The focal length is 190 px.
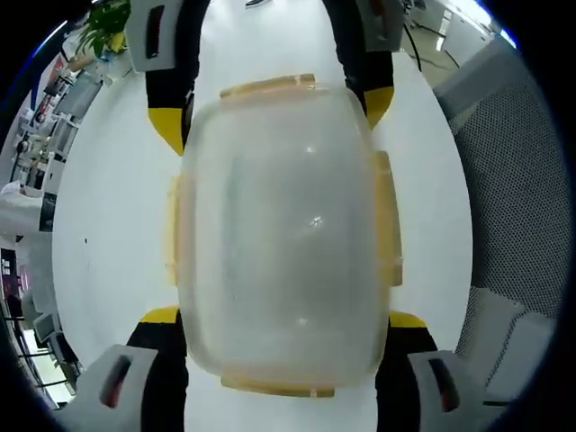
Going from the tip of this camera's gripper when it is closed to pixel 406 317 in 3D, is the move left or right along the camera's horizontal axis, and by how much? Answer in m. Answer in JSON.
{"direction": "right", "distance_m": 0.070}

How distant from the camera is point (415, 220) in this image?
0.137m

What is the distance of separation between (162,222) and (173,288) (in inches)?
2.86

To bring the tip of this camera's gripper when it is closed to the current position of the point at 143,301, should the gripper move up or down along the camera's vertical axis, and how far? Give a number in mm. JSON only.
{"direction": "down", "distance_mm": 48}

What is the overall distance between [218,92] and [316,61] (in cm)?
13.5

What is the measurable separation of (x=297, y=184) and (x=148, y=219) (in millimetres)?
183

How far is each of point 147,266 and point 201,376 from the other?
0.471ft

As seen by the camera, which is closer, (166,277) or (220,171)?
(220,171)

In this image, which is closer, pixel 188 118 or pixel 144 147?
pixel 188 118

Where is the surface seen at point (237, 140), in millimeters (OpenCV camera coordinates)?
(-36, -60, 129)

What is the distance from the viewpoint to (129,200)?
0.653 ft

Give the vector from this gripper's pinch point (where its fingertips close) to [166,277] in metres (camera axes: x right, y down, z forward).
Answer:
(-0.124, 0.009, 0.045)

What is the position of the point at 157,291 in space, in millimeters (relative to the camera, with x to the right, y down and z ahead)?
(-144, 78, 170)

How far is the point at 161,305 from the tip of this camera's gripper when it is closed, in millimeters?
151

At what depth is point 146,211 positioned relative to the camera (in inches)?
7.41

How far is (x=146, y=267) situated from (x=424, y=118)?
14.31 inches

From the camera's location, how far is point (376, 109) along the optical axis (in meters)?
0.087

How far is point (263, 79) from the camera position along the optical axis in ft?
0.612

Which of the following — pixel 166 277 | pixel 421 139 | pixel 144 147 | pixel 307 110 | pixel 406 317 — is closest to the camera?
pixel 406 317

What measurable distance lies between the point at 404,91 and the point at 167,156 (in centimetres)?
30.1

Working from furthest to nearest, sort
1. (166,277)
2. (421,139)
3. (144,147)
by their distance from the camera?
(144,147), (166,277), (421,139)

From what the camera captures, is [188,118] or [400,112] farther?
[400,112]

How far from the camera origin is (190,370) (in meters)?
0.151

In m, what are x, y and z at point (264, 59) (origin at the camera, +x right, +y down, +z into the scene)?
(-0.030, -0.229, 0.195)

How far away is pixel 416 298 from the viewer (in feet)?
0.417

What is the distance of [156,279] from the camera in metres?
0.173

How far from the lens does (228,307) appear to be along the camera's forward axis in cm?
11.6
